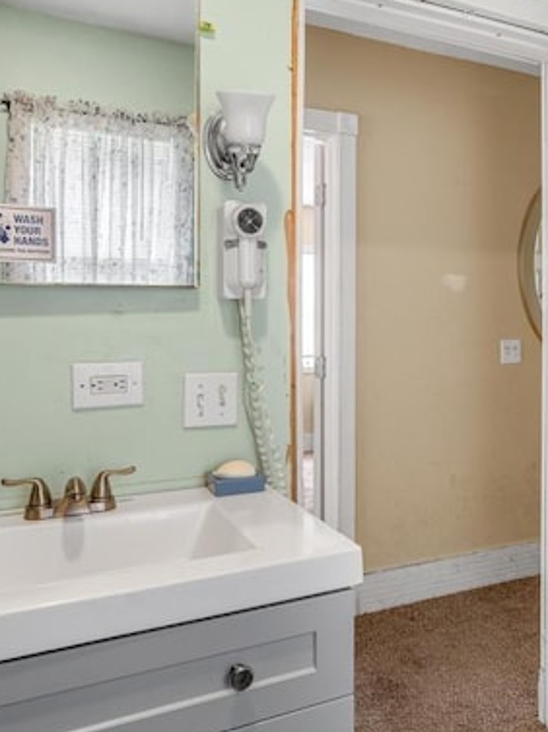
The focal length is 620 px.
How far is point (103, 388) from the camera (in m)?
1.281
